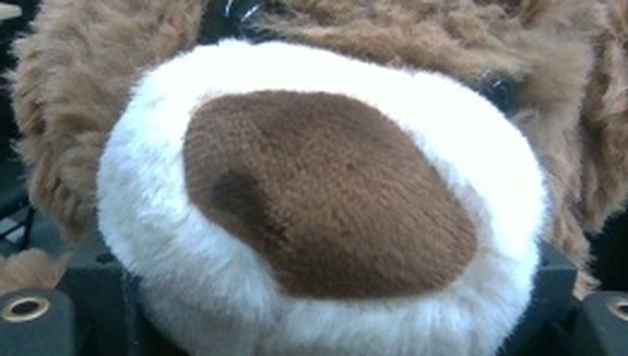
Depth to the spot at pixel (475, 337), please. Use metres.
0.066m, roughly.
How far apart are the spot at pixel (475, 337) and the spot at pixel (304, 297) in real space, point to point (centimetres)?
Looks like 2.1cm.
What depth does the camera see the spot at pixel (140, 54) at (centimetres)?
That's 8.9cm.
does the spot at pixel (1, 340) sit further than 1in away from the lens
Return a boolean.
true
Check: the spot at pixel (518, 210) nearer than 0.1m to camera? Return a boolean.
true
